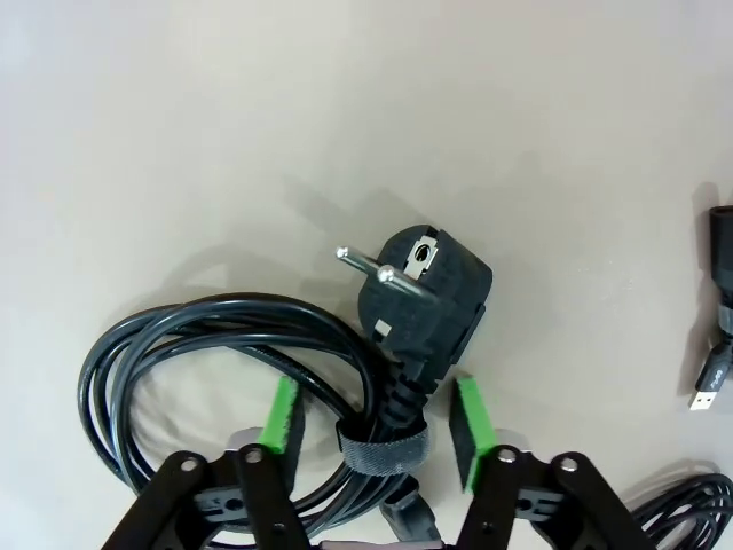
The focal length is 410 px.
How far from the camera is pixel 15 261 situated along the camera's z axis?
14.4 centimetres

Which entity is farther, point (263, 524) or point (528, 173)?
point (528, 173)

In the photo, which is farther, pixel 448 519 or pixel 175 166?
pixel 448 519

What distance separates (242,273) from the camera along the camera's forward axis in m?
0.14

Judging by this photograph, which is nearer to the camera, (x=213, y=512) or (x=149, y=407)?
(x=213, y=512)

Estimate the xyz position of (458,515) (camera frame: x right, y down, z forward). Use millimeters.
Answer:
(46, 115, 182)

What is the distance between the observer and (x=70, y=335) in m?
0.16

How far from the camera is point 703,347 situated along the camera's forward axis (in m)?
0.14

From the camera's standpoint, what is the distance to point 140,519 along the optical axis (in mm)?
71

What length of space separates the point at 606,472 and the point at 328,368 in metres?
0.15

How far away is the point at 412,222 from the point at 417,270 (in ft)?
0.07

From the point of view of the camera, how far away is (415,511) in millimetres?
157

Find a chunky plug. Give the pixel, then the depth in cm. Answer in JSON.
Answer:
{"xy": [425, 293], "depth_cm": 11.2}

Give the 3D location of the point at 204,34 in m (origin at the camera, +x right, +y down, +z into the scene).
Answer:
(-0.052, -0.080, 0.109)

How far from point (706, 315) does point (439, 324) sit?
0.417 feet

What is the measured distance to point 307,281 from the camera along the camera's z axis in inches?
5.46

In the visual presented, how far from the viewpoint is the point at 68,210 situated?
0.13 meters

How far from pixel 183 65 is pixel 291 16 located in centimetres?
3.9
